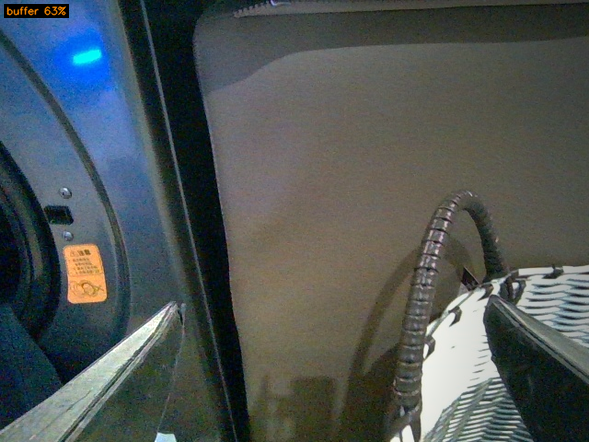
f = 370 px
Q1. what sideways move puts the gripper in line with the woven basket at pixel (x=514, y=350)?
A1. right: 1.8 in

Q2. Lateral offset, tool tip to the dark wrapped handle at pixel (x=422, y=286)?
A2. right: 1.9 in

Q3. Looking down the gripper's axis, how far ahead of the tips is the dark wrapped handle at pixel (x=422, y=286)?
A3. 2.0 in

